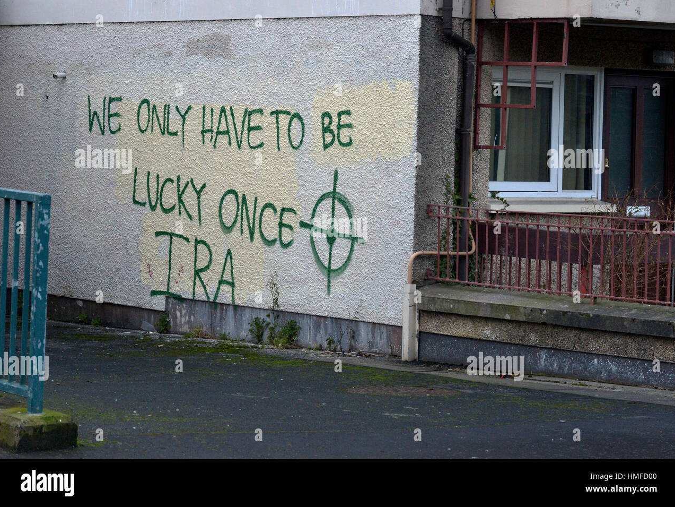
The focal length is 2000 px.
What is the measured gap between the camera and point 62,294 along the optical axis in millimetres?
23487

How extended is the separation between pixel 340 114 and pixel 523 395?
4.35 meters

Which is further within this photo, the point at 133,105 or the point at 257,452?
the point at 133,105

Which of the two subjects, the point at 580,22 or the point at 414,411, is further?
the point at 580,22

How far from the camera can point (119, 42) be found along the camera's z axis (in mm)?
21580

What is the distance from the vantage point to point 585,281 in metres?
16.6

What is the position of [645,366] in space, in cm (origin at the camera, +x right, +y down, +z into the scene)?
(233, 85, 1514)

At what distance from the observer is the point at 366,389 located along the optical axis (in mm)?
14726

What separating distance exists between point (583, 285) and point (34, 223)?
7.10 meters

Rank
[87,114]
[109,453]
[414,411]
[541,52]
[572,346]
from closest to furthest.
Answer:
[109,453], [414,411], [572,346], [541,52], [87,114]

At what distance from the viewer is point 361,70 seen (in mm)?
17703

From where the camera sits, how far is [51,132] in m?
23.1

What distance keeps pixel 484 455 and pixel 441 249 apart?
7.02 meters

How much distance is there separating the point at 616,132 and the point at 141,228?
16.8ft

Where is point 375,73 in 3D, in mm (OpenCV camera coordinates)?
(329, -1572, 17515)

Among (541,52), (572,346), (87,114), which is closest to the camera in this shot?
(572,346)

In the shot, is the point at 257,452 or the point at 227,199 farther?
the point at 227,199

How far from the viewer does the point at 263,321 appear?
1942cm

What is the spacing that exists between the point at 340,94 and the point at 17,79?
7.05 metres

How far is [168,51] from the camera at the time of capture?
20.7 meters

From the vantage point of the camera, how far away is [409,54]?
17.0 meters

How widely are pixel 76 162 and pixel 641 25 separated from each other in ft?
23.8

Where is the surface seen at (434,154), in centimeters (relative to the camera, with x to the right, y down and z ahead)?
(84, -86, 1747)
